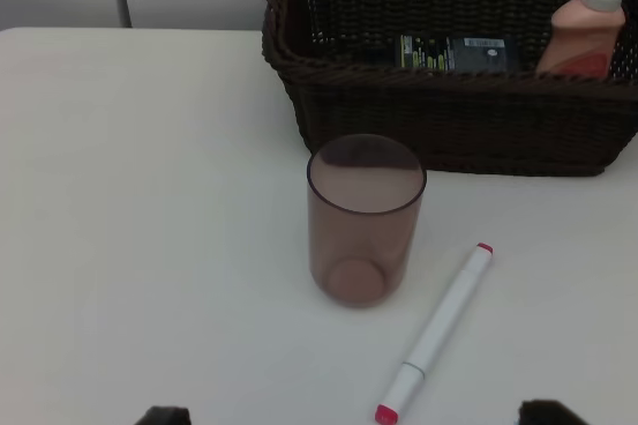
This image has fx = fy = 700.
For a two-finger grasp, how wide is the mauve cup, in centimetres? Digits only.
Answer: 6.4
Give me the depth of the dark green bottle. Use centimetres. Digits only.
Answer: 56.2
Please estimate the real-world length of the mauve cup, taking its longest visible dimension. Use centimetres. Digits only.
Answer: 11.1
